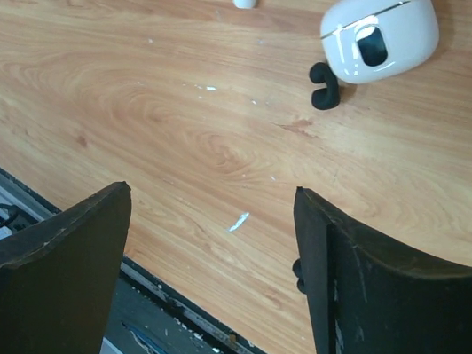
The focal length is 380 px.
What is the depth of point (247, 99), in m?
0.263
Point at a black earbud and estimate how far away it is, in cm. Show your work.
Location: (325, 98)
Edge pixels: (322, 62), (326, 109)
Span in pixels = sqrt((326 - 322)^2 + (109 - 62)^2) = 47 px
Real span: about 2.7 cm
Depth = focal length * real span / span in pixels = 380 * 2.7 / 47 = 21.8 cm
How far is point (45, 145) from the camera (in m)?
0.469
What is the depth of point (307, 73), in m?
0.231
